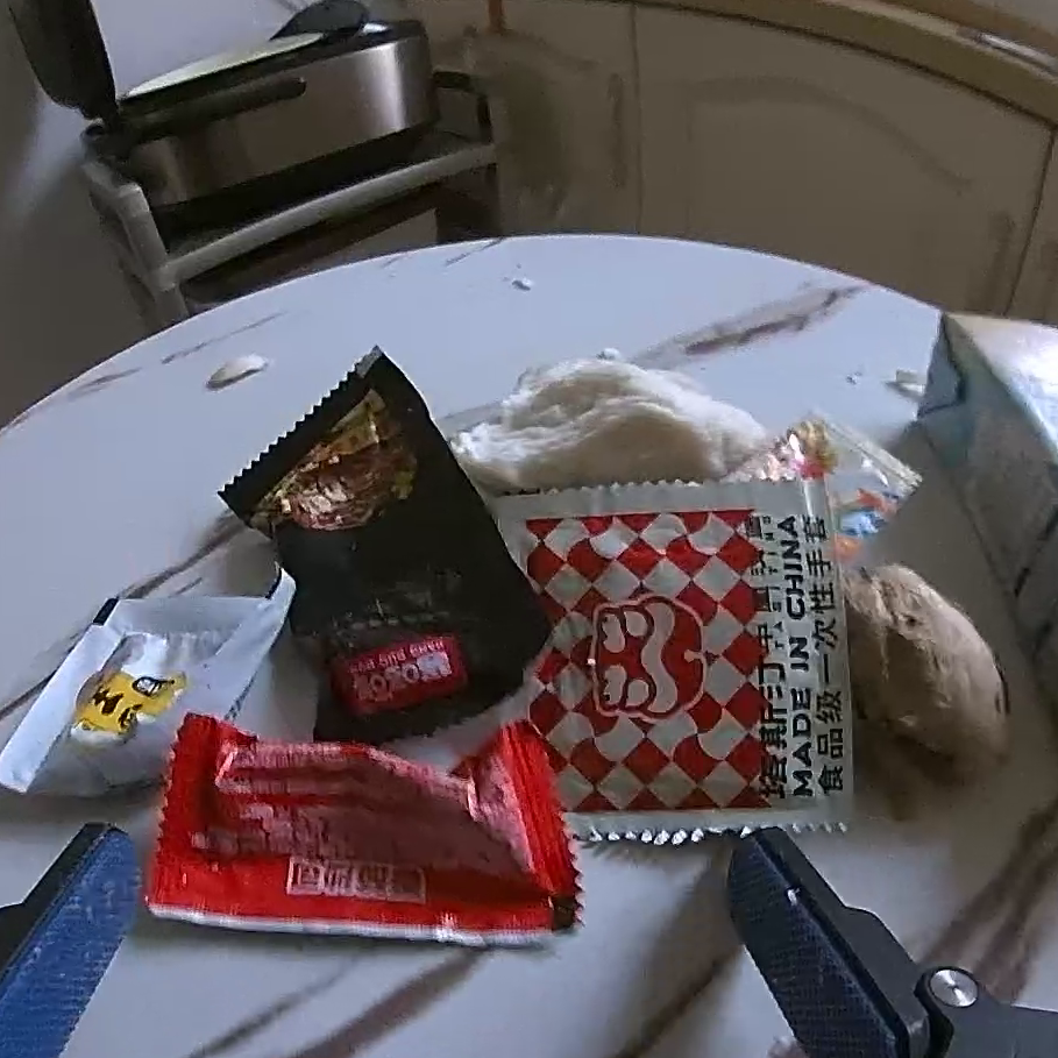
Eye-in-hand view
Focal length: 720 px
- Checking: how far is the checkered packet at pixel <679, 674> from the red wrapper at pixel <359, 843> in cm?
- ~6.8 centimetres
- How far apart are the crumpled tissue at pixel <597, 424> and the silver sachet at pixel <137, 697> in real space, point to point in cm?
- ~11.9 centimetres
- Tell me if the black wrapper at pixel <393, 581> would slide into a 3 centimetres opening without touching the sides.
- No
